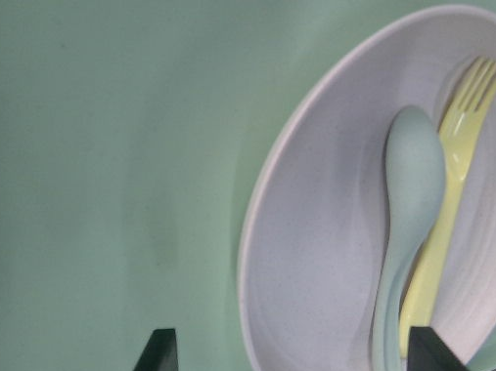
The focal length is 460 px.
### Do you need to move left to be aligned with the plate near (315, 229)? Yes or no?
No.

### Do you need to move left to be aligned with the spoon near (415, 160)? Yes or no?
No.

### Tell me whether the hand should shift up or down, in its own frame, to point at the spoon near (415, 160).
Up.

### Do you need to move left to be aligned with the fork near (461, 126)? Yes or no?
No.

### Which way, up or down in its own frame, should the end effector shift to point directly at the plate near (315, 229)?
Up.

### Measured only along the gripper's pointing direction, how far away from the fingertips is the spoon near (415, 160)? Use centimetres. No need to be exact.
6 centimetres.

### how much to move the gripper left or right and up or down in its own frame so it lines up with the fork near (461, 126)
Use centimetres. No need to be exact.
Right: 9 centimetres; up: 8 centimetres.

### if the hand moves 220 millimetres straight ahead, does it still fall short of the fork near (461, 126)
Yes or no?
No.

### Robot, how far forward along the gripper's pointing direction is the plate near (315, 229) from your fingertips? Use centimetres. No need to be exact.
5 centimetres.

